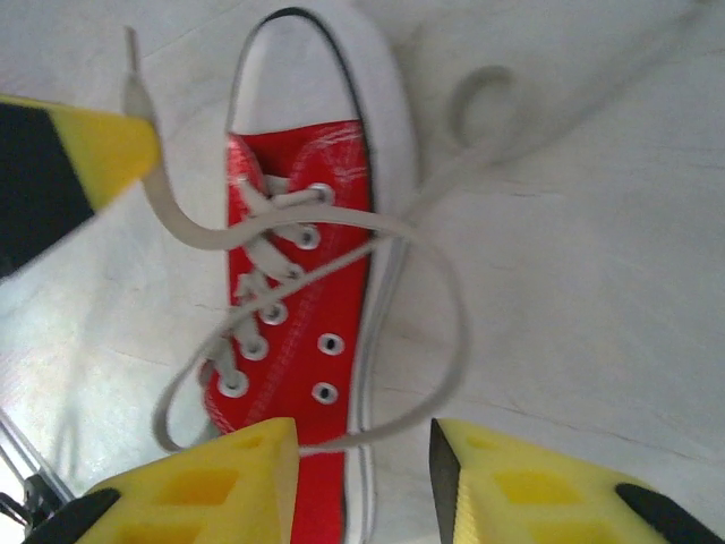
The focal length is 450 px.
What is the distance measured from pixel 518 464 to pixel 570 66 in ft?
0.441

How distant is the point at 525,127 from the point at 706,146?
0.175 feet

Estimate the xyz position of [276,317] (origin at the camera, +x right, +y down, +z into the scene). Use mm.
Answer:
(-30, 17, 168)

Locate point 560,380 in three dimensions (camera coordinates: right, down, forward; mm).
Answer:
(72, 38, 157)

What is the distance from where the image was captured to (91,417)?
1.190 feet

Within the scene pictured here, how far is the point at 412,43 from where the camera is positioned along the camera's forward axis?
0.588ft

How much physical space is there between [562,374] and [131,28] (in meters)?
0.324

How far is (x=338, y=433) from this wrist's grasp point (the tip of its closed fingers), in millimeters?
86

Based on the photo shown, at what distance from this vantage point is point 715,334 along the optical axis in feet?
0.432

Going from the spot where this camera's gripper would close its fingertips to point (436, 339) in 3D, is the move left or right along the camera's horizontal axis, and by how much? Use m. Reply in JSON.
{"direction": "right", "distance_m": 0.031}

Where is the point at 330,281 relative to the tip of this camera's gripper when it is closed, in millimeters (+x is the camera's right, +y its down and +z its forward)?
(-11, -32, 71)

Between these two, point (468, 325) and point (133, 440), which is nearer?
point (468, 325)

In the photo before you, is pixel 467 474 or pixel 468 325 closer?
pixel 467 474

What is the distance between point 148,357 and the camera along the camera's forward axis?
1.008 ft

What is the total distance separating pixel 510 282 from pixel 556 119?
0.193 feet

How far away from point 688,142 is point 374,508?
19.0 cm

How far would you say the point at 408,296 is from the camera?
7.45 inches

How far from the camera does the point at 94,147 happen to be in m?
0.148

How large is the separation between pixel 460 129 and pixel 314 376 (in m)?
0.110

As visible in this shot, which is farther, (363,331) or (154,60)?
(154,60)

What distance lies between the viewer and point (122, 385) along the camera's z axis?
33.0cm

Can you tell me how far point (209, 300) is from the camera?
26.5 cm

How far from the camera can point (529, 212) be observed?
0.159m

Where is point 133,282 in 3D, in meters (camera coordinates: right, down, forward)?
(-0.158, 0.006, 0.312)

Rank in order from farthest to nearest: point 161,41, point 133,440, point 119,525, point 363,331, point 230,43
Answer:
1. point 133,440
2. point 161,41
3. point 230,43
4. point 363,331
5. point 119,525

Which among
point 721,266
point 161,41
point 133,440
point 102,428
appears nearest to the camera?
point 721,266

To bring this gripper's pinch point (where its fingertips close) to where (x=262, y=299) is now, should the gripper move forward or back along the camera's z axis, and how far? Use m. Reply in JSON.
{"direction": "forward", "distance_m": 0.070}
